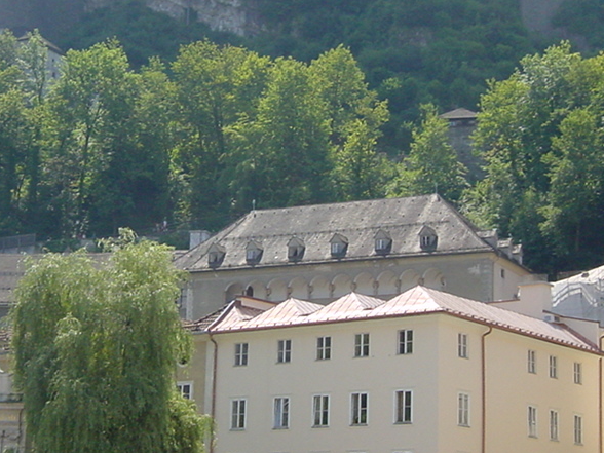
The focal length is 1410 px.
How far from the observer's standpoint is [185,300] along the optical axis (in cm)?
7155

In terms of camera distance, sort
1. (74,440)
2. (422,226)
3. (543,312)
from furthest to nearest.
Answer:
(422,226) > (543,312) > (74,440)

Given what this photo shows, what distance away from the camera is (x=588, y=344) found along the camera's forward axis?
181ft

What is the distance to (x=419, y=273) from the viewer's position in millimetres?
68224

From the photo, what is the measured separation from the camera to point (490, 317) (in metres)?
49.8

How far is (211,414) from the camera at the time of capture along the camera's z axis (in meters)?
52.1

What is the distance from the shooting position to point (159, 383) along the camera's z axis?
135 ft

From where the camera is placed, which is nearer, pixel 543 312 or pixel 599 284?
pixel 543 312

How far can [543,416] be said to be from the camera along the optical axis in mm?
51361

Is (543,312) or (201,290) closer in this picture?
(543,312)

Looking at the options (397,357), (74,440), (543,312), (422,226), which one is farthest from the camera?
(422,226)

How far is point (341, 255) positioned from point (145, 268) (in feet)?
90.1

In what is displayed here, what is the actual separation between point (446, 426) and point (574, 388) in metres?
9.13

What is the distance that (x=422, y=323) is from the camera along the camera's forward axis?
47.4m

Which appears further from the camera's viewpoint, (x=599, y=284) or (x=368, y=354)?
(x=599, y=284)

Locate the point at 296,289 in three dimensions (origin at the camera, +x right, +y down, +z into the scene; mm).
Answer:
(-273, 3083, 69453)

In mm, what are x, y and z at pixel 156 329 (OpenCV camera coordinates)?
(-4270, 3018, 41622)

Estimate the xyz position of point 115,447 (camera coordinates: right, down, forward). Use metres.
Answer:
(-5.23, 6.20, 39.86)

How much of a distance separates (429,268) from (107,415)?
30411 mm

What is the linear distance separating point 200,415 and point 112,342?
4.92m

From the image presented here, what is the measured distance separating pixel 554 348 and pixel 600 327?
556 centimetres

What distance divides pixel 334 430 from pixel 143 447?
10.6m

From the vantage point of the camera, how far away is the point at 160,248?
44.2 meters
